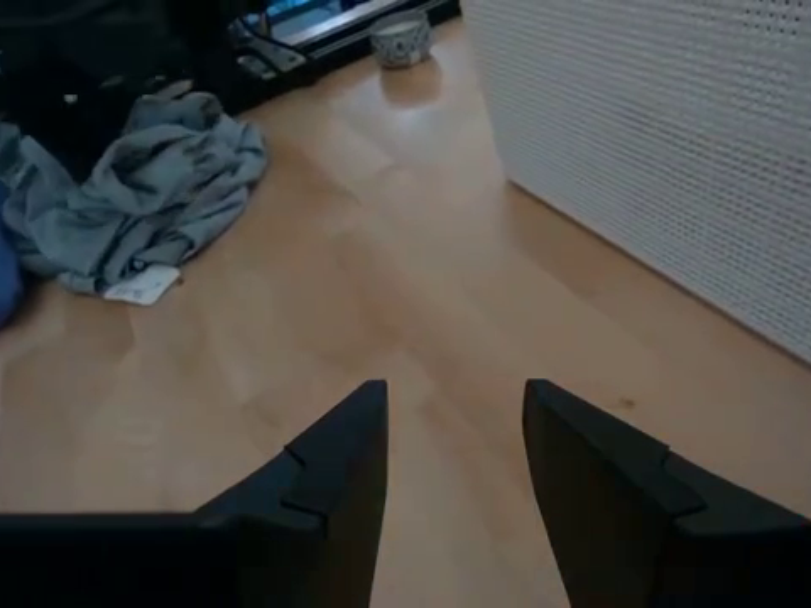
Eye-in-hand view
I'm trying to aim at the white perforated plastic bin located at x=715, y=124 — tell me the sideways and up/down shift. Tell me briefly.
Slide 3.9 inches right and 1.9 inches up.
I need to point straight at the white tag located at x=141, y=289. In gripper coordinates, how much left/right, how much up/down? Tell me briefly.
It's 7.4 inches left and 2.5 inches down.
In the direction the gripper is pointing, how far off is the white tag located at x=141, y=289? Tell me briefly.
About 10.0 inches along the axis.
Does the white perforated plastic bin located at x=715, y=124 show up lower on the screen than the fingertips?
No.
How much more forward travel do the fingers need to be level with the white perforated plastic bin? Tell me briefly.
4.1 inches from the fingertips.
